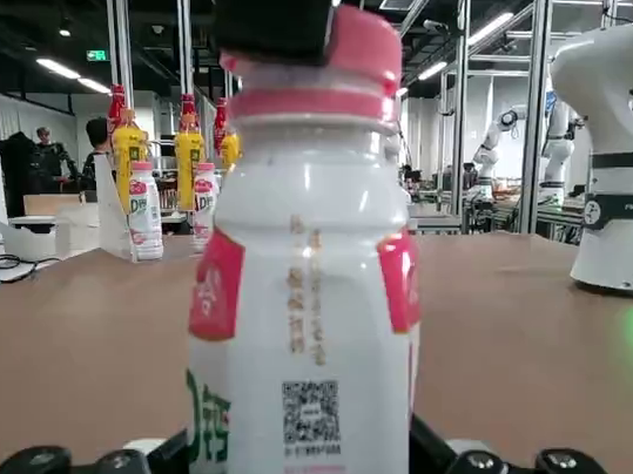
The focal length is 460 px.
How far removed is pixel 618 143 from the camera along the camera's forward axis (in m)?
0.635

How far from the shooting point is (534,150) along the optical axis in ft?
4.565

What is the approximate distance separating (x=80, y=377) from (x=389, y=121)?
0.397 m

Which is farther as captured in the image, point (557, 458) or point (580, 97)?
point (580, 97)

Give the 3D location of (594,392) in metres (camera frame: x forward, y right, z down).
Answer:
(0.349, 0.225, 0.126)

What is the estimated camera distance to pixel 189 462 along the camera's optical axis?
0.325ft

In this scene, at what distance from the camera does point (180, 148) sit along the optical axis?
1066mm

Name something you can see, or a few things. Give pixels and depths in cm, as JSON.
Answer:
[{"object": "drink bottle", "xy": [310, 358], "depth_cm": 9.4}]

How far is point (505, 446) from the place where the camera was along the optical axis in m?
0.280

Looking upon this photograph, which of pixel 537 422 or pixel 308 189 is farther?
pixel 537 422

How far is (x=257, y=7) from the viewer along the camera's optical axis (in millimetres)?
94

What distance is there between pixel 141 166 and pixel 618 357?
886 mm

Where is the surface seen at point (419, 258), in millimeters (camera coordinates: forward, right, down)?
(955, 219, 47)

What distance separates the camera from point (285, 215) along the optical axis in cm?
9.7

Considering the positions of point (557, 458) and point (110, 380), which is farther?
point (110, 380)

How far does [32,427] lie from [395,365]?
0.325 m

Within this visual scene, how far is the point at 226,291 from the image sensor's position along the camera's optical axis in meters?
0.098

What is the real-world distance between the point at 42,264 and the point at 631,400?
978 mm
